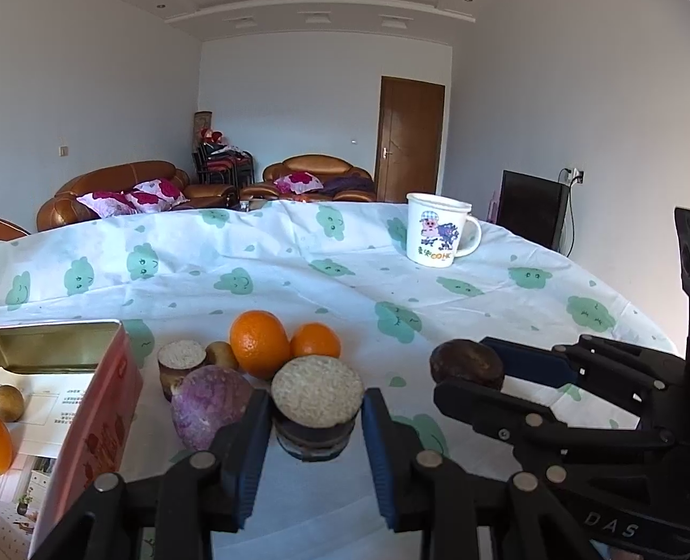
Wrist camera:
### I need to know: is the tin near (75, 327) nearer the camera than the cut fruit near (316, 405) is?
no

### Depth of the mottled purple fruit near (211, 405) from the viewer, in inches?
5.0 inches

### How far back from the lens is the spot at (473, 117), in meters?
3.210 meters

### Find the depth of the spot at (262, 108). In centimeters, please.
399.0 centimeters

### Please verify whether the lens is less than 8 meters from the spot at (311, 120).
yes

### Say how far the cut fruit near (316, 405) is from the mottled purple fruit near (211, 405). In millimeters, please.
55 millimeters

